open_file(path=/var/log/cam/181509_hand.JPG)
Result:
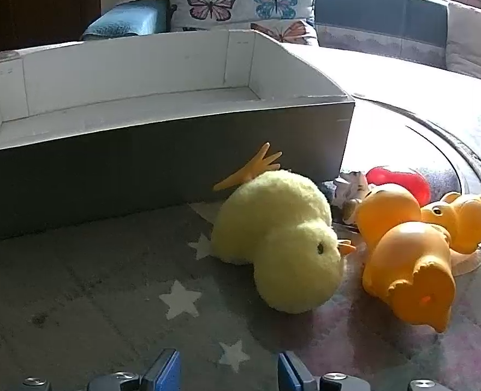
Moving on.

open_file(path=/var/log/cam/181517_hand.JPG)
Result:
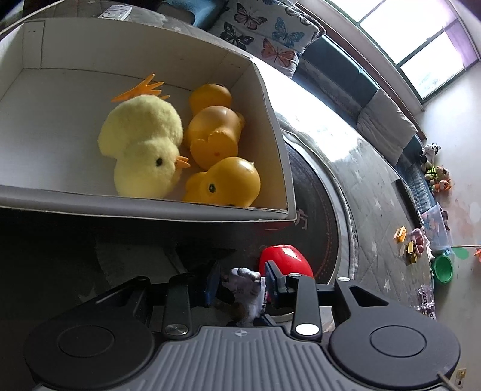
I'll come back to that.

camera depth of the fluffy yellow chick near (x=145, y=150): 12.2 cm
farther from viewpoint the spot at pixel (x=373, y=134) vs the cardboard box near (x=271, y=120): The spot at pixel (x=373, y=134)
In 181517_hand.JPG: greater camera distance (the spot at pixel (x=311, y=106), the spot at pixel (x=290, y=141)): The spot at pixel (x=311, y=106)
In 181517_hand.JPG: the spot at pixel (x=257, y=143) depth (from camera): 17.7 cm
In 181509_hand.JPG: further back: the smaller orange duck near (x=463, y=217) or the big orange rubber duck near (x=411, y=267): The smaller orange duck
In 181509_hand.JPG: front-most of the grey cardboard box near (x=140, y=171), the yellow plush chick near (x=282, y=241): The yellow plush chick
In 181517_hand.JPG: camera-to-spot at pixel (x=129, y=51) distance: 16.4 cm
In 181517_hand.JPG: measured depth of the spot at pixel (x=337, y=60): 131.8 cm
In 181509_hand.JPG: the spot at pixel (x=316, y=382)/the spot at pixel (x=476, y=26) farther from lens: The spot at pixel (x=476, y=26)
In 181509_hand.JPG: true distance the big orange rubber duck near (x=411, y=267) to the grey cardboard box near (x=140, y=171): 16.5 cm
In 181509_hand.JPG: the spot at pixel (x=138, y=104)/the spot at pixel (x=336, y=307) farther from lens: The spot at pixel (x=138, y=104)
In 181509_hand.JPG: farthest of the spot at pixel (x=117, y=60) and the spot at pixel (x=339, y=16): The spot at pixel (x=339, y=16)
